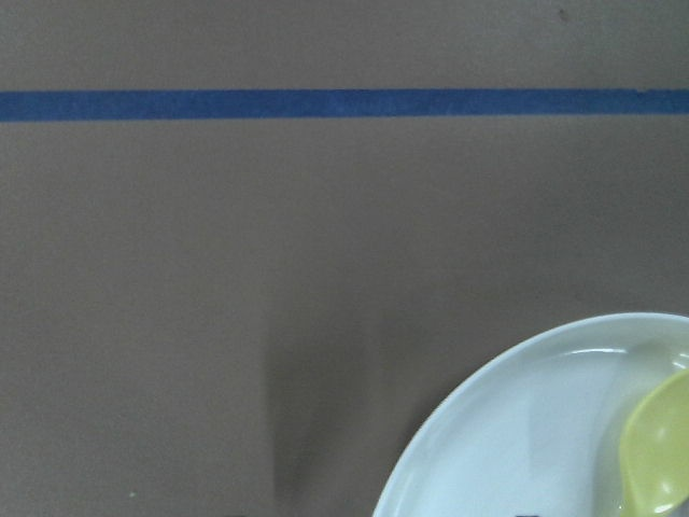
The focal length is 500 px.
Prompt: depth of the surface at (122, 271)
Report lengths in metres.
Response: about 0.161 metres

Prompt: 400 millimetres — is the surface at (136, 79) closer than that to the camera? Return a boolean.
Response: true

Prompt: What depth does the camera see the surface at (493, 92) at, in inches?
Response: about 7.1 inches

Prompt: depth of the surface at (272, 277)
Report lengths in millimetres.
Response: about 167 millimetres

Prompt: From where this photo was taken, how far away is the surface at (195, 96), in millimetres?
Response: about 166 millimetres

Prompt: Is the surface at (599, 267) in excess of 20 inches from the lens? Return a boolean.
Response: false

